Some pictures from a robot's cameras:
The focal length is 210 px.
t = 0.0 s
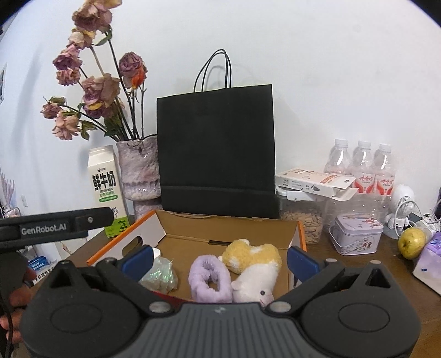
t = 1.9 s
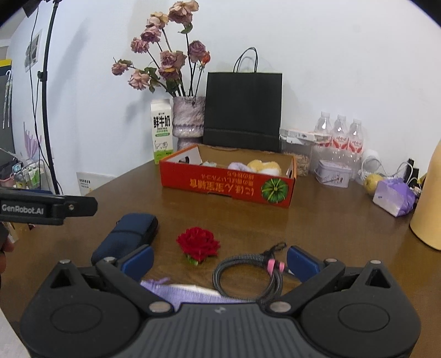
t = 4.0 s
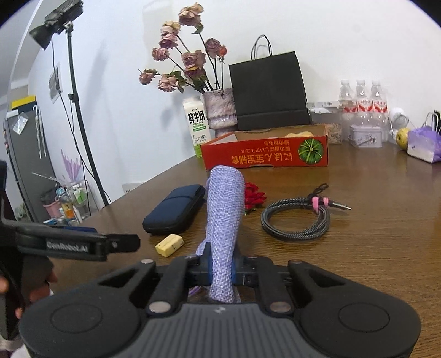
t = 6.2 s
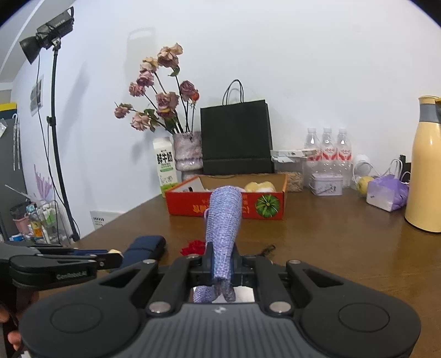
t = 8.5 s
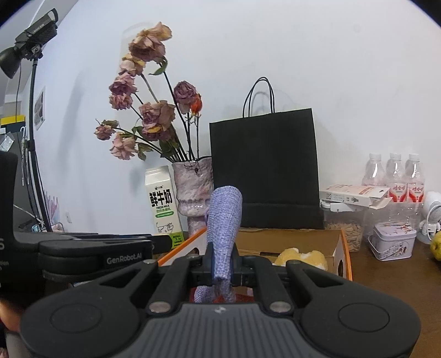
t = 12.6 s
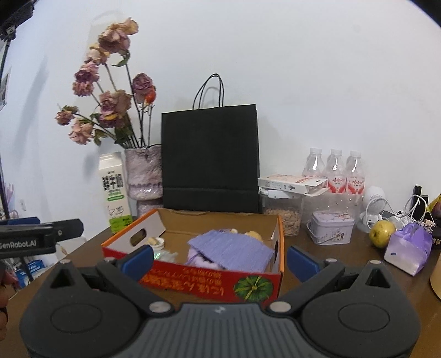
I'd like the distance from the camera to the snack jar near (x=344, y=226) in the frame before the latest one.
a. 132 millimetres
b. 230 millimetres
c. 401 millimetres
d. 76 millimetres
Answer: c.
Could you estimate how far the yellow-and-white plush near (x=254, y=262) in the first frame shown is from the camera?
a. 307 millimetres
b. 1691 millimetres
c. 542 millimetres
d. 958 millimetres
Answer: a.
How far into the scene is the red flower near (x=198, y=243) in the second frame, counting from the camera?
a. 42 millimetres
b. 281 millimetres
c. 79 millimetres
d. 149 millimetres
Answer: b.
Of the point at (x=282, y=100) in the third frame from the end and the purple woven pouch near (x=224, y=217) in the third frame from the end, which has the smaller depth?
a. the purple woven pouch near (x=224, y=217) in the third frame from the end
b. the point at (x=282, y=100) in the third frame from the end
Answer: a.
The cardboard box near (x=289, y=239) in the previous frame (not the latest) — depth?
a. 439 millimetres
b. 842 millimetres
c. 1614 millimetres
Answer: a.
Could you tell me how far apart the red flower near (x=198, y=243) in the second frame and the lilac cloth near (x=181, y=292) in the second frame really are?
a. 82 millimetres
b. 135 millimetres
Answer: a.
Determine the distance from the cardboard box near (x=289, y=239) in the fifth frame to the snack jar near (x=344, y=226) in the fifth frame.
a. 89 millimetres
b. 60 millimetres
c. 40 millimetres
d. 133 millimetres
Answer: d.
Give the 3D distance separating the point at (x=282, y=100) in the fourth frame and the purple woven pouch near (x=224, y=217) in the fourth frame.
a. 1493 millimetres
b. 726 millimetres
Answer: b.
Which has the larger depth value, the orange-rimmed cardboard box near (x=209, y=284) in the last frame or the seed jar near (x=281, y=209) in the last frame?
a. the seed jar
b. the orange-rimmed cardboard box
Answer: a.
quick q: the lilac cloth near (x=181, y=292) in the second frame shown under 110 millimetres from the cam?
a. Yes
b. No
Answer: b.
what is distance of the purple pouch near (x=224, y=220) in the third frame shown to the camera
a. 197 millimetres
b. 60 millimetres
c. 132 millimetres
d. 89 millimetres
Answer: c.
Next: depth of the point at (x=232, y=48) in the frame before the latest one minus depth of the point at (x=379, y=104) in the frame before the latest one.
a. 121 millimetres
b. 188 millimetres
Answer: a.
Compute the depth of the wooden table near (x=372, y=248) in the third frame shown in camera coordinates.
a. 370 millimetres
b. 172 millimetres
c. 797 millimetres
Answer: b.
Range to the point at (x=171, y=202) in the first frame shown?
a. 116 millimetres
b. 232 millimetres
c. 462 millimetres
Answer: c.
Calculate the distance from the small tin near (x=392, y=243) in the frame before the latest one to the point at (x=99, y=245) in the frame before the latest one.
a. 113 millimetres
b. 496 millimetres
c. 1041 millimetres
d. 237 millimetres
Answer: b.
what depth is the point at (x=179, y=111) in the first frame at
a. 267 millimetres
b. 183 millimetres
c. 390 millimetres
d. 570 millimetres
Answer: c.
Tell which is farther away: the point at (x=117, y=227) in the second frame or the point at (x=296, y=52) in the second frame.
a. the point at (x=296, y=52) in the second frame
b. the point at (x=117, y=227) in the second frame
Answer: a.
